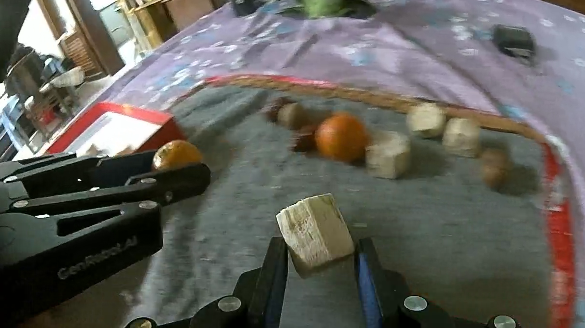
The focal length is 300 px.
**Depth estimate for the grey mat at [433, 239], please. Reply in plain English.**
Estimated at 6.3 inches.

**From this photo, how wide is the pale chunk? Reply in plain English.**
0.9 inches

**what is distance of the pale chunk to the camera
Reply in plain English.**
The camera is 4.3 inches from the pale chunk.

